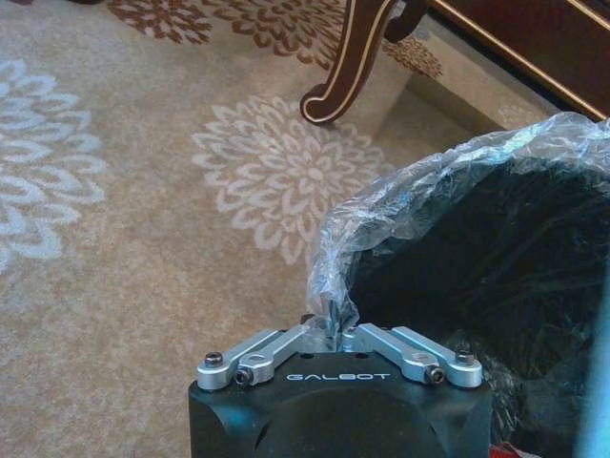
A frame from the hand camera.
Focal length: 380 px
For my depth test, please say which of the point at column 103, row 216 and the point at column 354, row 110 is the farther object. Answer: the point at column 354, row 110
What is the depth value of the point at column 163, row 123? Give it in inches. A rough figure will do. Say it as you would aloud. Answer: twenty-five inches
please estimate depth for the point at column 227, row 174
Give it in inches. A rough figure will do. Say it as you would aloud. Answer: twenty-five inches
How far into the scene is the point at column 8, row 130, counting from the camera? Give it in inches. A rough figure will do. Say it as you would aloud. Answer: twenty inches
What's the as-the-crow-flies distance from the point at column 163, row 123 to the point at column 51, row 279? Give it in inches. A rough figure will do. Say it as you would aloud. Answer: thirteen inches
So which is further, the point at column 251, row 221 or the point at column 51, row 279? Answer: the point at column 251, row 221
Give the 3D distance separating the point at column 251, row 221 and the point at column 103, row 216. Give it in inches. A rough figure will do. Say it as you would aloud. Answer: eight inches
